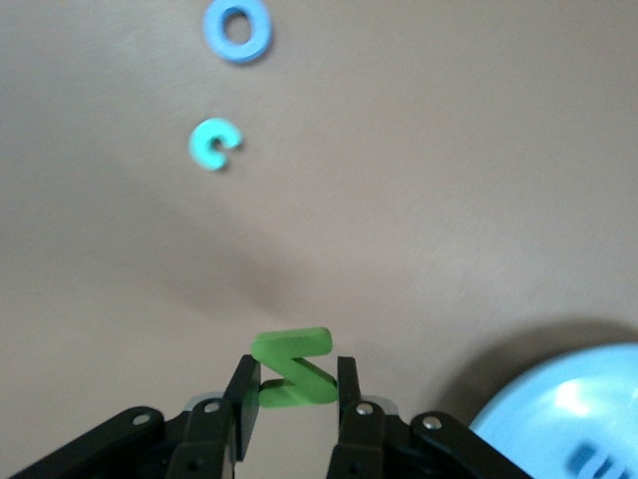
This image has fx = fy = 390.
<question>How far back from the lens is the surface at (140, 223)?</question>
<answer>It's 8 in away.</answer>
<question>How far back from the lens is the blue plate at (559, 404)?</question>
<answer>It's 9 in away.</answer>
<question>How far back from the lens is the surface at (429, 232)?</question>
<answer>It's 8 in away.</answer>
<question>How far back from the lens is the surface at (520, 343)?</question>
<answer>It's 9 in away.</answer>
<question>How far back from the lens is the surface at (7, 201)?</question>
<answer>It's 8 in away.</answer>
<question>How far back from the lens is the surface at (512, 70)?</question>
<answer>It's 8 in away.</answer>
